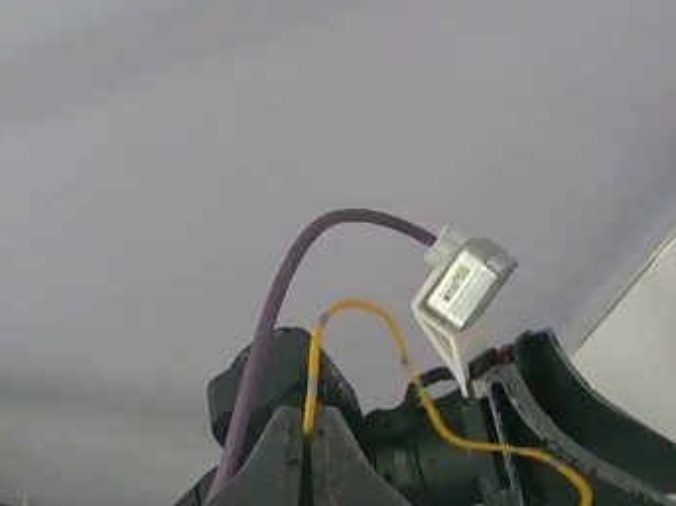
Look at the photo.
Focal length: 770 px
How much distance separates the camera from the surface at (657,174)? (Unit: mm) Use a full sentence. The distance between the lens and the surface at (657,174) is 757 millimetres.
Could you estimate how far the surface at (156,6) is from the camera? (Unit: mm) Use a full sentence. The range from the camera to the surface at (156,6) is 593 millimetres.
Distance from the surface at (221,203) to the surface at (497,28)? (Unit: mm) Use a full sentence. Measured in 3D, the distance from the surface at (497,28) to the surface at (221,203) is 274 millimetres.
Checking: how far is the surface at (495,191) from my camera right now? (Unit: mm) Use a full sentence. Along the camera's viewing axis, the surface at (495,191) is 730 millimetres out.
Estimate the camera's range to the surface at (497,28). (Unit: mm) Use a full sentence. The depth at the surface at (497,28) is 658 millimetres.
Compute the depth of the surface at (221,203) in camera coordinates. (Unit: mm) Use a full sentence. The depth of the surface at (221,203) is 678 millimetres.
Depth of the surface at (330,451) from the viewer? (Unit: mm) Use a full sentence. The surface at (330,451) lies at roughly 112 millimetres from the camera.
